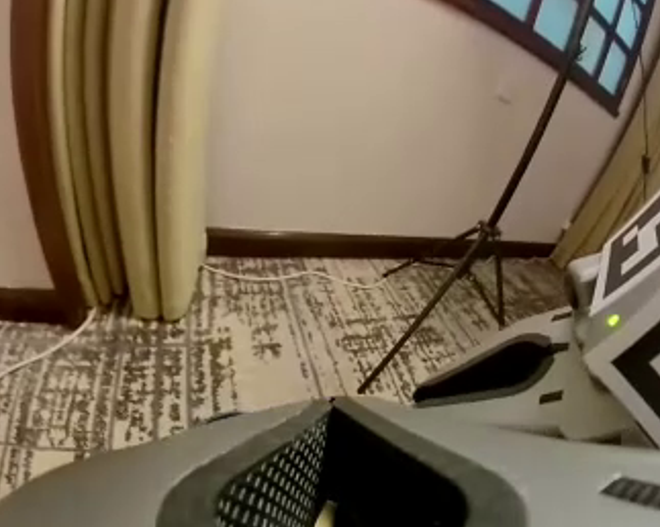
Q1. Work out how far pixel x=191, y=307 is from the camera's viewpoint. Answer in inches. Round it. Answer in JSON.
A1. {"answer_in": 31}

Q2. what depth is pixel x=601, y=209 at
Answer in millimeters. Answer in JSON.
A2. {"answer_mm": 1428}

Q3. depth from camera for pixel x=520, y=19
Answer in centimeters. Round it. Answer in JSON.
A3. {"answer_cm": 77}

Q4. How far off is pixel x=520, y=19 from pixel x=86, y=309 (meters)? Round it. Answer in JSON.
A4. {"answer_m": 1.60}

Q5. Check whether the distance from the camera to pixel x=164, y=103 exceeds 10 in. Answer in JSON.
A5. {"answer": true}

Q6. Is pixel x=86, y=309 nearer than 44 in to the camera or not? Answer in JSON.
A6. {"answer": true}

